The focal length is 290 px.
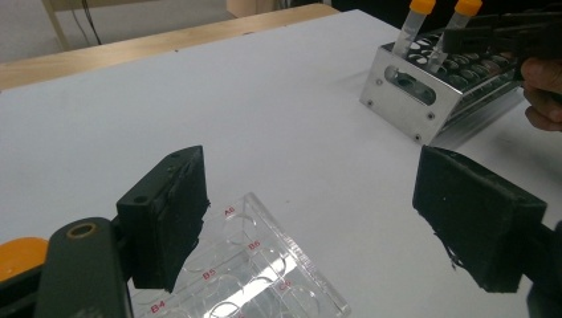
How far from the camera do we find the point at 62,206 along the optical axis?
0.223 meters

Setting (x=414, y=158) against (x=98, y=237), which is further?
(x=414, y=158)

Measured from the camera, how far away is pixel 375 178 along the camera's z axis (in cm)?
28.0

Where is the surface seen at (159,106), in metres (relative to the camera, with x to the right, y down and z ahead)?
(-0.134, -0.058, 0.317)

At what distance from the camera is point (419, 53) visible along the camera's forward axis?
31.2 centimetres

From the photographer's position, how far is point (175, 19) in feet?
6.666

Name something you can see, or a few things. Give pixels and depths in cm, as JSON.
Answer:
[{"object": "rack", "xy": [404, 92], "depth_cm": 31.0}, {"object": "plate", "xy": [265, 272], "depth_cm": 13.6}]

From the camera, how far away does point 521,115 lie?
1.261 ft

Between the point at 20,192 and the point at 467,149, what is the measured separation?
432 millimetres

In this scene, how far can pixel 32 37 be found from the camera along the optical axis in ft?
5.494

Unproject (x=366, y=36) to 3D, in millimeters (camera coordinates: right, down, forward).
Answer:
(152, -218, 509)

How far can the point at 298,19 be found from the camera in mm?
576

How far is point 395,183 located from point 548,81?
0.155m

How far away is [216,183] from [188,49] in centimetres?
24.7

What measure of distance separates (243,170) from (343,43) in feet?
1.068

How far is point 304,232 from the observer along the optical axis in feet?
0.759

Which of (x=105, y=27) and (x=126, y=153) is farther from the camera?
(x=105, y=27)

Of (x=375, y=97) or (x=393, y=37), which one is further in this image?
(x=393, y=37)
